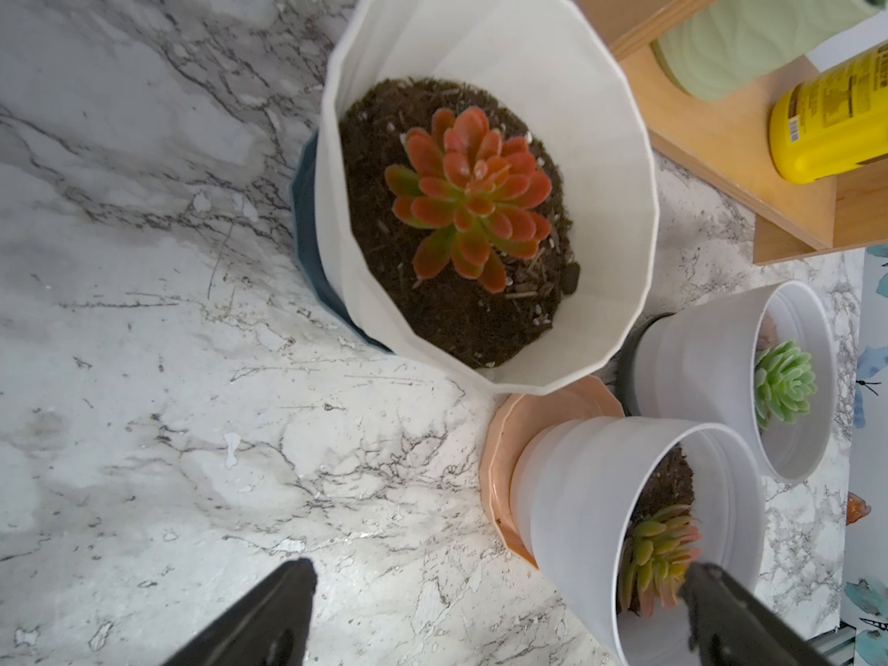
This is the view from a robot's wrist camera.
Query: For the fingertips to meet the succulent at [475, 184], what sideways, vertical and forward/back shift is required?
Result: left 0.3in, up 3.0in, forward 3.7in
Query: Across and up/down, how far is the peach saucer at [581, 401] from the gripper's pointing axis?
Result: right 2.6in, down 3.1in
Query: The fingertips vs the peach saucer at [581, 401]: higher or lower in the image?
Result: lower
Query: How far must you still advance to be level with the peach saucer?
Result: 7.8in
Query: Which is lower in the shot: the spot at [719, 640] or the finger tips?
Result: the spot at [719, 640]
